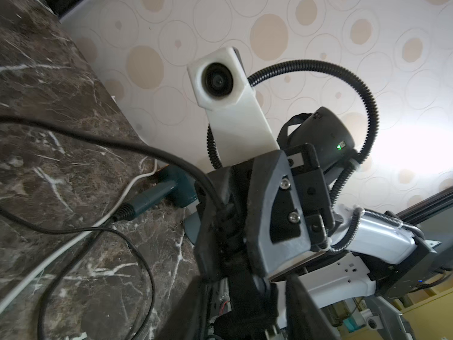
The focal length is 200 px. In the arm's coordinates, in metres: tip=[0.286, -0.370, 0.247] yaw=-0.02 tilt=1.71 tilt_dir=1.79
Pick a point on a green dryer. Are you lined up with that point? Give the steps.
Green dryer: at (168, 191)
Where the gripper would land if lowered vertically: (243, 285)
Error right in the image ≈ -0.029 m
Error up in the image ≈ 0.374 m
Image right, in the arm's axes = (cos(yaw), sin(yaw)) = (cos(-0.02), sin(-0.02)) = (1.000, -0.020)
Image up, in the arm's axes = (-sin(yaw), cos(yaw)) = (0.020, 1.000)
Move = error right * image right + error up * image up = -0.029 * (1.000, -0.020) + 0.374 * (0.020, 1.000) = (-0.022, 0.375) m
New position = tip + move = (0.286, -0.370) + (-0.022, 0.375) = (0.264, 0.005) m
Length of the move = sqrt((-0.022)^2 + 0.375^2) = 0.376 m
Lined up (within 0.02 m)? 0.376 >= 0.02, so no
